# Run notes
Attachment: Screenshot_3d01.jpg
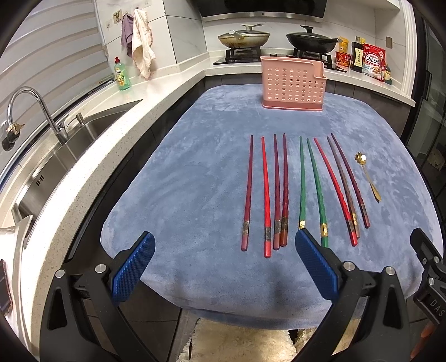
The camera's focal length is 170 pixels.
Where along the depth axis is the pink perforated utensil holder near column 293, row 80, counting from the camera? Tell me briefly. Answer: It's 365 mm away.
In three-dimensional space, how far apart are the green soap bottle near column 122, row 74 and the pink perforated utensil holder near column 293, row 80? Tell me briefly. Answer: Around 926 mm.
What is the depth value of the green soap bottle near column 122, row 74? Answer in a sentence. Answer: The camera is 726 mm from the green soap bottle near column 122, row 74.
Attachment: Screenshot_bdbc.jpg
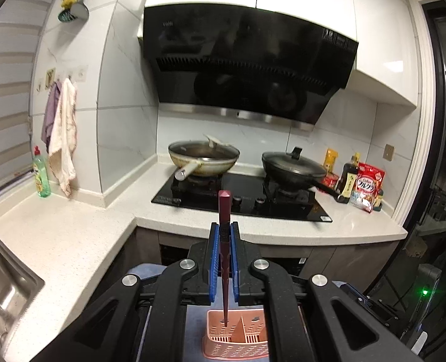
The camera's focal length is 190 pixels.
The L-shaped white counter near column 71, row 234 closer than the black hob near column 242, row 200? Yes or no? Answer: Yes.
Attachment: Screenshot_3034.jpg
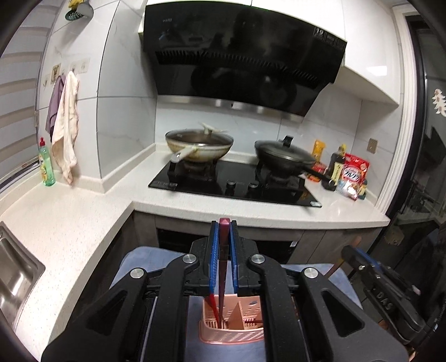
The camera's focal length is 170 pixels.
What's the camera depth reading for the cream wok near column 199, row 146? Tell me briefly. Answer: Looks like 658 mm.
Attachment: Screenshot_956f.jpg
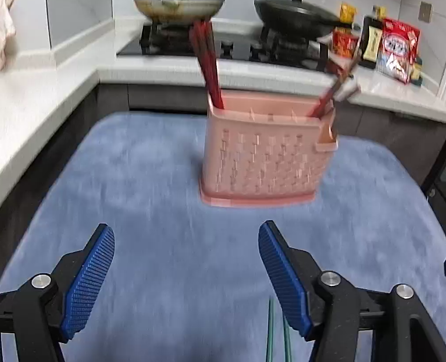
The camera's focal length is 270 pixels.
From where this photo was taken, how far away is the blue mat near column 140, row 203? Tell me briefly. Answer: Close to 369 mm.
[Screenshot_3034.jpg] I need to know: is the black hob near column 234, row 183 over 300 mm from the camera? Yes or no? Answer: Yes.
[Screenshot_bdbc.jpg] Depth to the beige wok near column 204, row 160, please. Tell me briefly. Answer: Looks like 713 mm.
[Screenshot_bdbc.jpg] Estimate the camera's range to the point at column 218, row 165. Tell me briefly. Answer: Approximately 742 mm.
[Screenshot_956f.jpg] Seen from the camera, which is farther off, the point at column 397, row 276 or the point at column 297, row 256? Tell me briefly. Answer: The point at column 397, row 276 is more distant.
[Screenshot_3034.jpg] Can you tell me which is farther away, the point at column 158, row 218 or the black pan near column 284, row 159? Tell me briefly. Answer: Probably the black pan near column 284, row 159.
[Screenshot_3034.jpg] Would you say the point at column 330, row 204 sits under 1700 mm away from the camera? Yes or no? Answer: Yes.
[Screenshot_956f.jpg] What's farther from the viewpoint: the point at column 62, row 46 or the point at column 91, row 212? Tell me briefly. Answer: I'd go with the point at column 62, row 46.
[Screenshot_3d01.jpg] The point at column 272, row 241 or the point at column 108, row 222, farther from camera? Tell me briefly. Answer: The point at column 108, row 222 sits farther back.
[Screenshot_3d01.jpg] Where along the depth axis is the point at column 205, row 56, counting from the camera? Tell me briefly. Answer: 1038 mm from the camera.
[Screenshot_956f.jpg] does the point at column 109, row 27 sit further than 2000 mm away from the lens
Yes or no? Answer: No.
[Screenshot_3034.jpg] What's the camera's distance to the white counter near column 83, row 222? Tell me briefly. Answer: 380 mm.
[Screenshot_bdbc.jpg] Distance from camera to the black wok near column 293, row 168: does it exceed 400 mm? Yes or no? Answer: Yes.
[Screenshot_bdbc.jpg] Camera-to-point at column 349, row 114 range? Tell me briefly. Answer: That's 975 mm.
